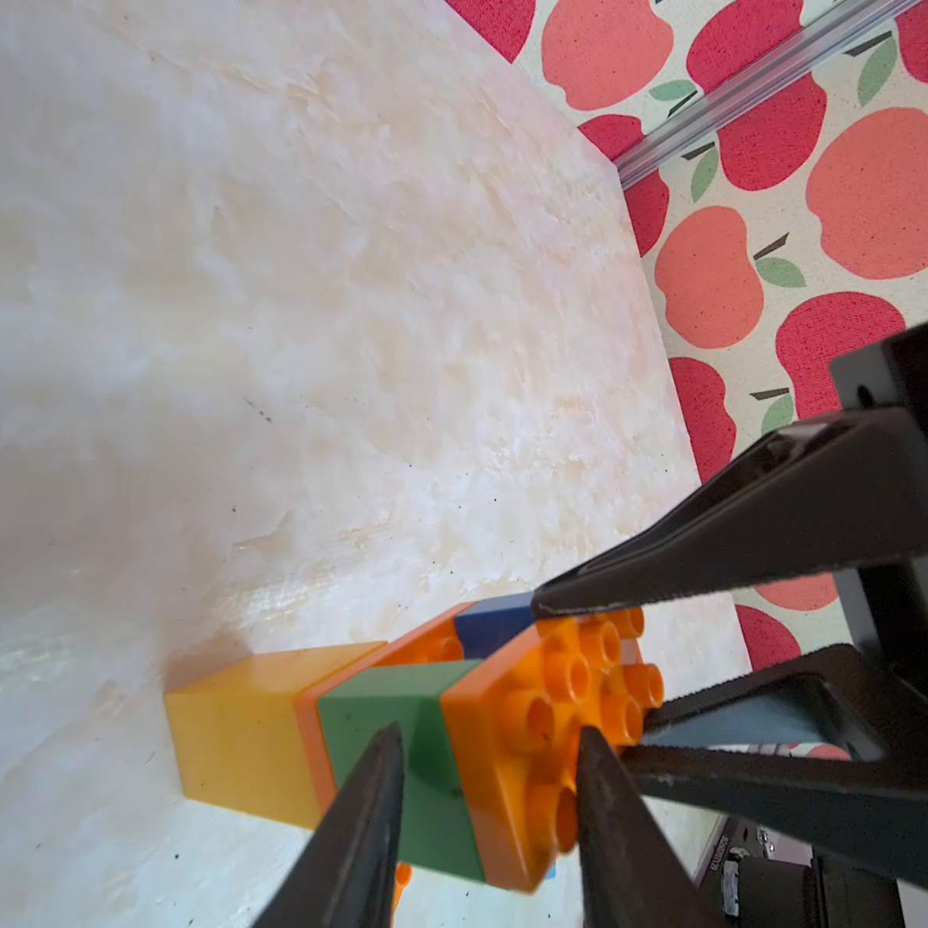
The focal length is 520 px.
Q1. To bring the yellow brick at (x=237, y=742) to the green brick at (x=392, y=694), is the motion to the right or to the left in the image?
A1. Right

Q2. So in this frame, is the gripper off to the right or the left of the orange brick at (x=557, y=681)?
A2. Left

Q3. Would moving the gripper ahead by 2 inches carry its fingertips past the yellow brick at (x=237, y=742)? (yes/no)
A3. Yes

